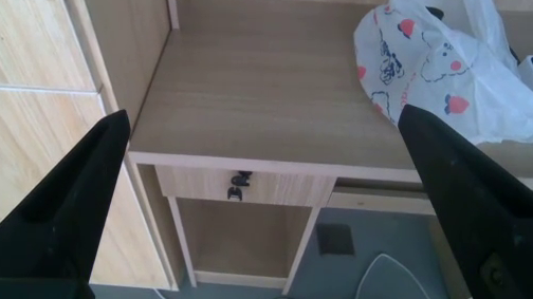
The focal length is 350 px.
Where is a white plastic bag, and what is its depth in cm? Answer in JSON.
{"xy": [436, 64], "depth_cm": 41.0}
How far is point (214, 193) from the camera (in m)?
0.555
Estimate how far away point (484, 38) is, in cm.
53.0
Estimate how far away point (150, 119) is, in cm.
51.5
